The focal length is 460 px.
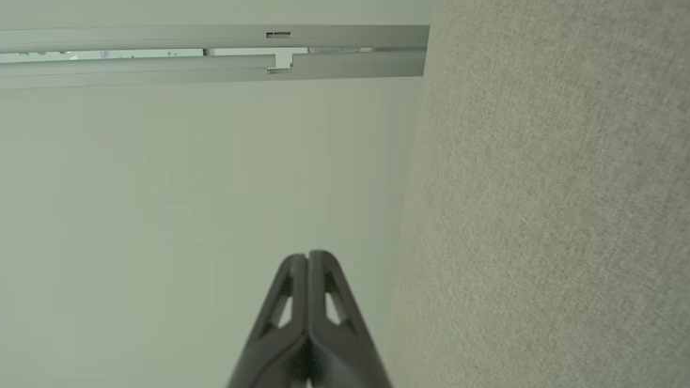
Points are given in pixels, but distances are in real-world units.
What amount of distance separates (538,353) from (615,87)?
0.126m

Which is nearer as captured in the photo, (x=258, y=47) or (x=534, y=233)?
(x=534, y=233)

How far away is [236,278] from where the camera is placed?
2.843 feet

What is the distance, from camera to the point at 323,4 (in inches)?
27.25

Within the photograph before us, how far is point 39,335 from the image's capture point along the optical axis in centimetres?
83.0

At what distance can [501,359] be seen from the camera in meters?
0.266

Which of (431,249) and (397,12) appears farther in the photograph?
(397,12)

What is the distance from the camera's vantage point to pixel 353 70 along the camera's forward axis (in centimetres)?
73.8

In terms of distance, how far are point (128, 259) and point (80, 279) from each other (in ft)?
0.336

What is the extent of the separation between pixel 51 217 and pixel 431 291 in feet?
2.192

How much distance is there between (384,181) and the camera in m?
0.833

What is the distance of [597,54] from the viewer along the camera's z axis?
0.634 ft

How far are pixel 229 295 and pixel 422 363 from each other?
1.803ft

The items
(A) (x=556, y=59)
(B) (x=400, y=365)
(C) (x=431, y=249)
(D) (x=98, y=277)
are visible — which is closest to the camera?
(A) (x=556, y=59)

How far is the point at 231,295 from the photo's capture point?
87.9cm

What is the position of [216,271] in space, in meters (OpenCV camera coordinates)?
(-0.241, 0.145, 0.847)

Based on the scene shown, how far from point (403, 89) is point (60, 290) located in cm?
70.9

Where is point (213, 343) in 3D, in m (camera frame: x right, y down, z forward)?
(-0.270, 0.310, 0.921)

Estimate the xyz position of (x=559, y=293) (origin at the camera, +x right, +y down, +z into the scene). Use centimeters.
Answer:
(9.5, 4.5, 21.5)

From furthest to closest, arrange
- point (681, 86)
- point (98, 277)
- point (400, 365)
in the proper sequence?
point (98, 277)
point (400, 365)
point (681, 86)

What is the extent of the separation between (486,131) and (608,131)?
99 millimetres

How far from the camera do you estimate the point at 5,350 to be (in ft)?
2.707
